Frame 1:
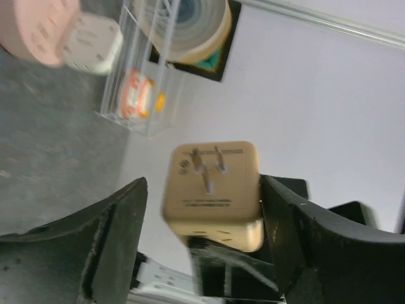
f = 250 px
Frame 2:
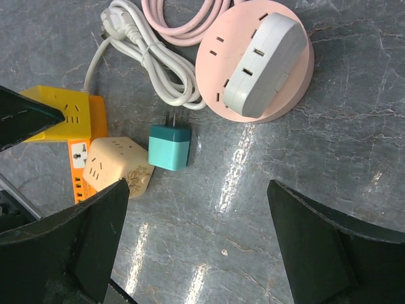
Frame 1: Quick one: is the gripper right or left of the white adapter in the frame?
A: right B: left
A
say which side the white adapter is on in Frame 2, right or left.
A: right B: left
A
